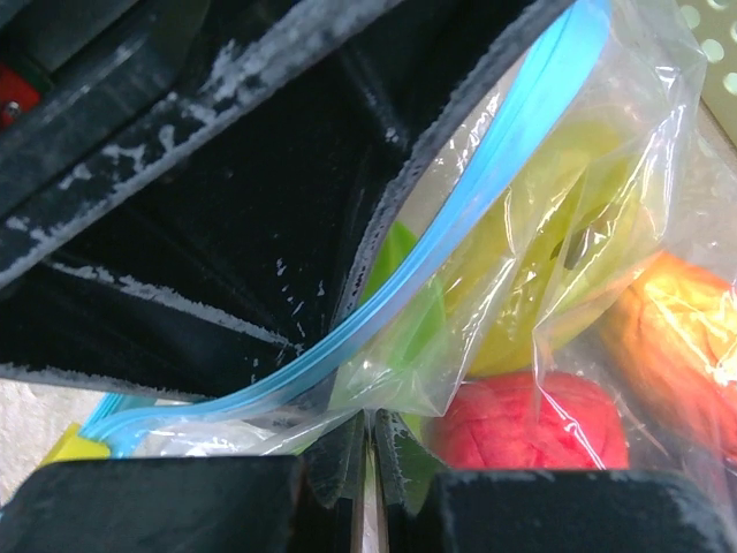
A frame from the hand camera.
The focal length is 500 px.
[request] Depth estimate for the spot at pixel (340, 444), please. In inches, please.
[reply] It's 4.0 inches away.
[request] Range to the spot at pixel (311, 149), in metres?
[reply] 0.069 metres from the camera.
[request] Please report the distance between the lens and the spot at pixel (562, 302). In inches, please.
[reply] Its depth is about 6.4 inches.
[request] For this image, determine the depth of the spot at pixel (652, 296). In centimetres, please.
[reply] 17.0 centimetres from the camera.
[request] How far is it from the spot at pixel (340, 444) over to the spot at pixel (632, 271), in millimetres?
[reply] Roughly 124 millimetres in a straight line.
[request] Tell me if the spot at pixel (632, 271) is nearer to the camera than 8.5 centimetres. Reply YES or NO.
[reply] NO
